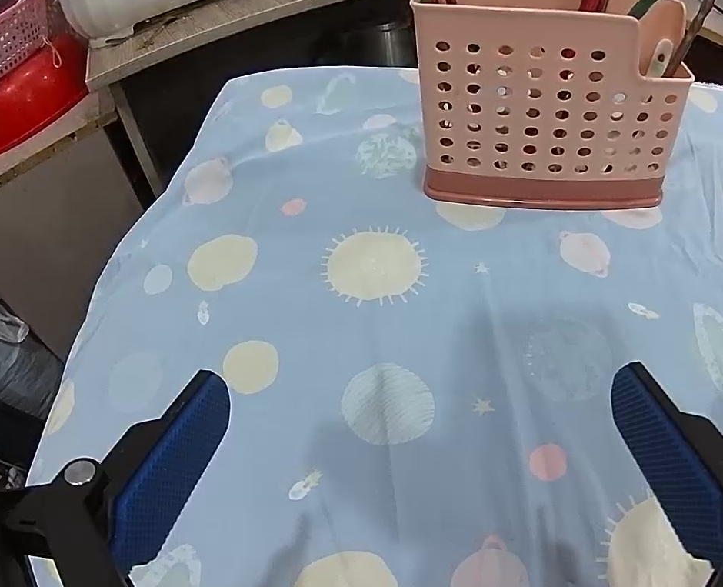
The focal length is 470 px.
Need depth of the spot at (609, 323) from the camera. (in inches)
About 9.9 in.

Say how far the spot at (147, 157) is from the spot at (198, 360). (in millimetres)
503 mm

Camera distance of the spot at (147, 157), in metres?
Roughly 0.653 m from the viewpoint.

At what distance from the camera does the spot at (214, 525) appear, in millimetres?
Close to 211 mm.

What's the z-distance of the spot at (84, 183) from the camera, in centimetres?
Around 62.4 cm.

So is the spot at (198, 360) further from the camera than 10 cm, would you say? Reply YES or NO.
YES

